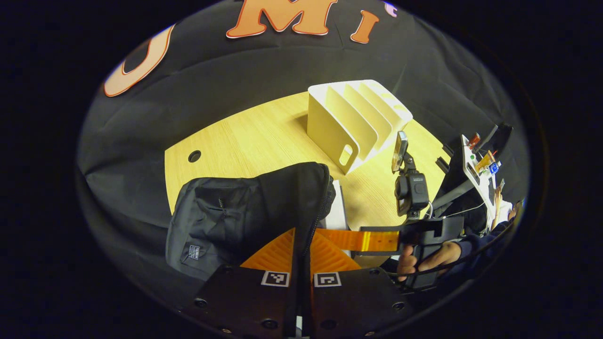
For the white bookshelf located at [351, 120] and the table located at [264, 136], whose distance to the camera is larger? Reply in plain English.
Answer:
The table lies farther out.
Is the spot at pixel [395, 113] less than 260 millimeters out from the lens?
Answer:
no
is the camera less than 200 millimeters away from the spot at pixel [373, 168]
Answer:
no
how far away is the spot at pixel [429, 173] from the camera in this shot
I need it in mm. Reply in plain English.
Answer:
Looks like 392 millimeters.
I want to know how far the spot at pixel [359, 220] is from the camera. I need it in mm. Reply in plain English.
Answer:
The depth is 345 millimeters.
I need to know which is nearer the camera, the spot at pixel [262, 96] or the spot at pixel [172, 188]. Reply in plain English.
Answer:
Going with the spot at pixel [172, 188].
